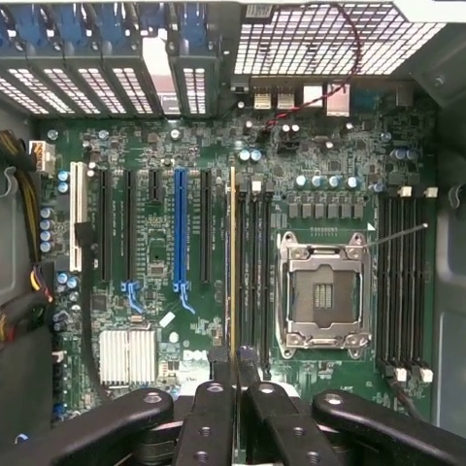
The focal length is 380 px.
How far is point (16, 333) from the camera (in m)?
0.252
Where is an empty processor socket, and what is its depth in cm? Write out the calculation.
Location: (320, 291)
Edge pixels: (322, 347), (323, 244)
Size in pixels = sqrt((323 - 322)^2 + (347 - 244)^2) = 103 px
Physical size: about 8.2 cm
Distance from the camera = focal length * physical size / size in pixels = 380 * 8.2 / 103 = 30.3 cm
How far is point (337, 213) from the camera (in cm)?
30.6
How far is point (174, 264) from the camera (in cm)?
30.2
